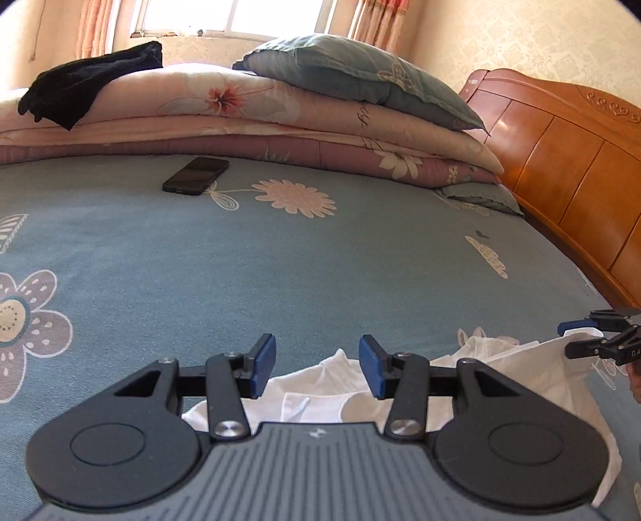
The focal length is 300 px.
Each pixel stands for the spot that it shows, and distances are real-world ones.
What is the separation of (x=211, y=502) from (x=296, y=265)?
32.3cm

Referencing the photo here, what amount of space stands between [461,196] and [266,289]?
74.7cm

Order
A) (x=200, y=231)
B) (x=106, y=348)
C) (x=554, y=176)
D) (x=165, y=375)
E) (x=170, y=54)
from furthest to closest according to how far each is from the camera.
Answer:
(x=170, y=54) → (x=554, y=176) → (x=200, y=231) → (x=106, y=348) → (x=165, y=375)

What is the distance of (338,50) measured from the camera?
0.504 meters

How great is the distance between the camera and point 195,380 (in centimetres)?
9.1

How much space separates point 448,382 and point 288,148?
0.642 m

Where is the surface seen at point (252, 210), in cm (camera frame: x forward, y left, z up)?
(43.9, 9.7, 9.1)

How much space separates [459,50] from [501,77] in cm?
53.9

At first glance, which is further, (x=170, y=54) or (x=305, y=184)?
(x=170, y=54)

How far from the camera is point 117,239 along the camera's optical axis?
12.12 inches

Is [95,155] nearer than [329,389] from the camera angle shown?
No

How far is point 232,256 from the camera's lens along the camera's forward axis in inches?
13.35

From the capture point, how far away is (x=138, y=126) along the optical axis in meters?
0.497

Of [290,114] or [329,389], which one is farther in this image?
[290,114]

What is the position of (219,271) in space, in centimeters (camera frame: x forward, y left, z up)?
(31.3, 10.5, -0.2)

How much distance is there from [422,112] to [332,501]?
851 millimetres

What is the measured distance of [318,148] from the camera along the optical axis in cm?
66.1

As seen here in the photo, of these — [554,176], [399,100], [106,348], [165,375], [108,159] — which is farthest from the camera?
[554,176]

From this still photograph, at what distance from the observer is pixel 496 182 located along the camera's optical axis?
89.1 cm

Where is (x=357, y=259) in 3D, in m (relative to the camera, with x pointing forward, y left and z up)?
(0.404, -0.055, 0.015)

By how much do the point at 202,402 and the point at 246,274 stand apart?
165 mm

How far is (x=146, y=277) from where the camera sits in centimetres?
27.6

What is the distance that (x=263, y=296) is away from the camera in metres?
0.302
